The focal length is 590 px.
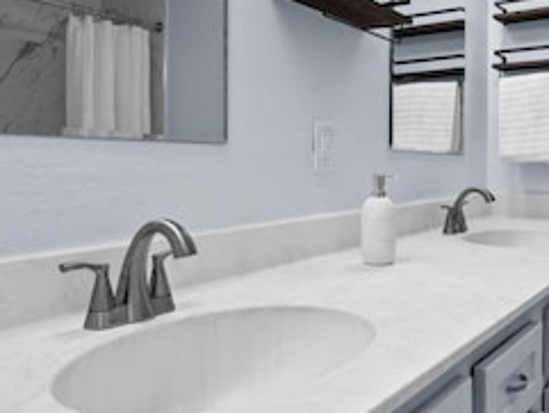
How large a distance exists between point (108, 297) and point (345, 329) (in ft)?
1.19

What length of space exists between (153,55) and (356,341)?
63 cm

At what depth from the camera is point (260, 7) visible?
4.40 ft

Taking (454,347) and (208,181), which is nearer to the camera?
(454,347)

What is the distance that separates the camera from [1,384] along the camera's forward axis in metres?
0.69

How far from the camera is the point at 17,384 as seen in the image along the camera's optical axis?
685 millimetres

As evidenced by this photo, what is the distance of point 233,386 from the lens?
0.98 metres

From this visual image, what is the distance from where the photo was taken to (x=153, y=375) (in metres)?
0.90

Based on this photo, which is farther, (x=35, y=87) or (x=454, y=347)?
(x=35, y=87)

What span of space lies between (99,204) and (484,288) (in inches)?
27.8

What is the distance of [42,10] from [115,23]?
0.13 metres

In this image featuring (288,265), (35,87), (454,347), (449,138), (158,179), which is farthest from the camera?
(449,138)

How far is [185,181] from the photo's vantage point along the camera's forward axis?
1.19 m

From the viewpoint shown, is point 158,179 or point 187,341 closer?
point 187,341

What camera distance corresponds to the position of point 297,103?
1.47 metres

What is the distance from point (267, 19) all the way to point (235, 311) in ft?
2.35

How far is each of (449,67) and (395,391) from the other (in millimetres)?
1765

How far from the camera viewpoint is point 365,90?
173 centimetres

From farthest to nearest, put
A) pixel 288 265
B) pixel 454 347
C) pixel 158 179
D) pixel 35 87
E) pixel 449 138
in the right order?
pixel 449 138 > pixel 288 265 > pixel 158 179 > pixel 35 87 > pixel 454 347

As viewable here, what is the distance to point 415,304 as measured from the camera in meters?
0.98

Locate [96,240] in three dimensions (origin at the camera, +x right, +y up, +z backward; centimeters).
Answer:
(-29, -5, -105)

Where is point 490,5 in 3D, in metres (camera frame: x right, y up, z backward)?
(0.96, 0.89, -2.46)

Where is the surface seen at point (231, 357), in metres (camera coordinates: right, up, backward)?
(-0.06, -0.24, -1.00)
